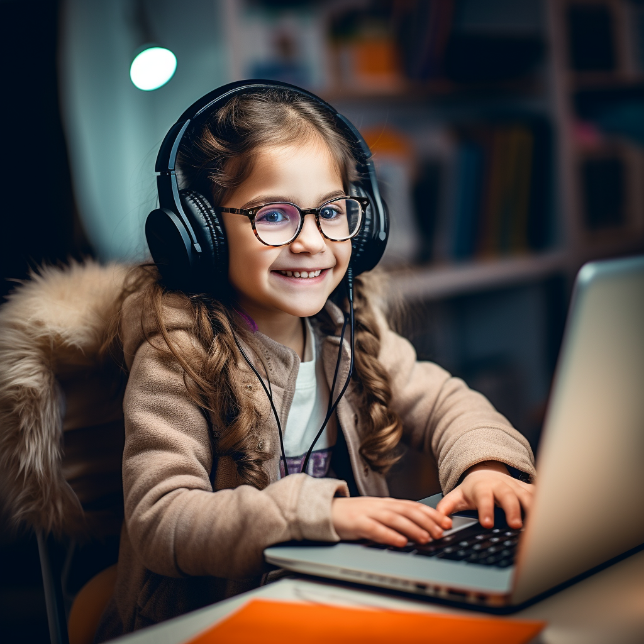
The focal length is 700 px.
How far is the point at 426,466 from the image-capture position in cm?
208

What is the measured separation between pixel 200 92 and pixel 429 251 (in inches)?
33.8

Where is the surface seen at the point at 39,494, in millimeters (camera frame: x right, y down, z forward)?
(-321, 196, 799)

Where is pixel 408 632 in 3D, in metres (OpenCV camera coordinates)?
(0.06, 0.22, 0.49)

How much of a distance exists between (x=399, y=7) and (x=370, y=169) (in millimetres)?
1406

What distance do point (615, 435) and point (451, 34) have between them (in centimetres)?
190

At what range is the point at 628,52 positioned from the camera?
8.41 feet

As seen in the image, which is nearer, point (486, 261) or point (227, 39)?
point (227, 39)

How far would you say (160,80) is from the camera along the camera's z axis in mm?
961

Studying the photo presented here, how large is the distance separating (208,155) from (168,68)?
186 mm

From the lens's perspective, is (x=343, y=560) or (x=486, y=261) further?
(x=486, y=261)

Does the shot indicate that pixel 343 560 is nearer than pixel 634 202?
Yes

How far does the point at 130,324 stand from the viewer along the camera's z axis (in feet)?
2.72

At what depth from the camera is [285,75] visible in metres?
1.90

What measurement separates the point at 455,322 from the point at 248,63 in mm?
1185

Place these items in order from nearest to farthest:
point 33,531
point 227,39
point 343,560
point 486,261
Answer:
1. point 343,560
2. point 33,531
3. point 227,39
4. point 486,261

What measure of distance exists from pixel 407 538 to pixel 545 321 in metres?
2.04

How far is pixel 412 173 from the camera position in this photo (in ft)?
7.12

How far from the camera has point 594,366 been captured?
0.46m

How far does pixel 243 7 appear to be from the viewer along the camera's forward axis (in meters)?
1.88

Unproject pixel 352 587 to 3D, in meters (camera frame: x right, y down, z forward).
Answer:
(0.03, 0.22, 0.58)

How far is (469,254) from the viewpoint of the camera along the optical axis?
2.27 meters

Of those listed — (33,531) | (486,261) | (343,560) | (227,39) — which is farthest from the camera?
(486,261)
